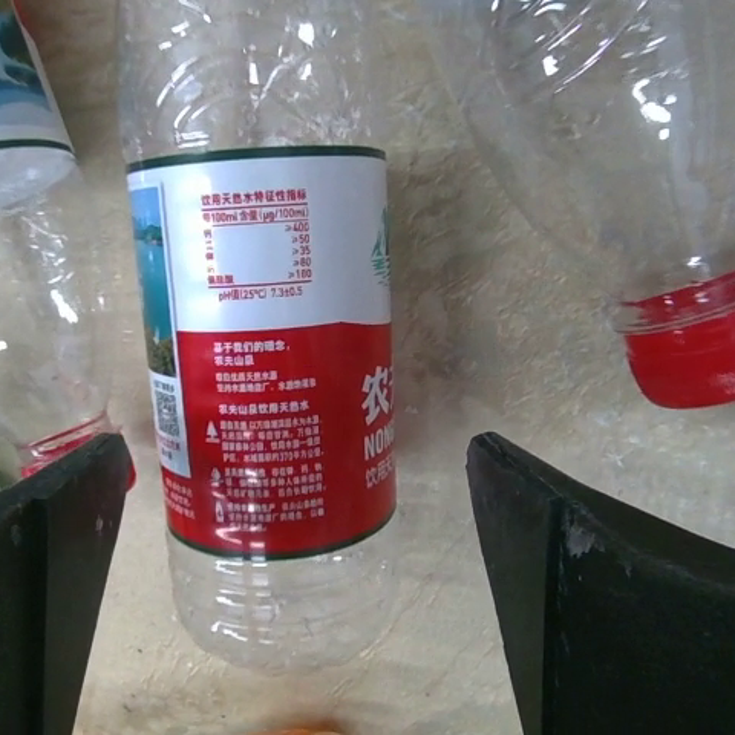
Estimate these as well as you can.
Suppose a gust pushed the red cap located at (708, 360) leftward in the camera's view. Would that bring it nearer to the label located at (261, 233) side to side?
Yes.
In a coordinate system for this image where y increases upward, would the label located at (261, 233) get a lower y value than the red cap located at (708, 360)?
No.
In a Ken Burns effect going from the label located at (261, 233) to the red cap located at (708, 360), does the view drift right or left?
Right.
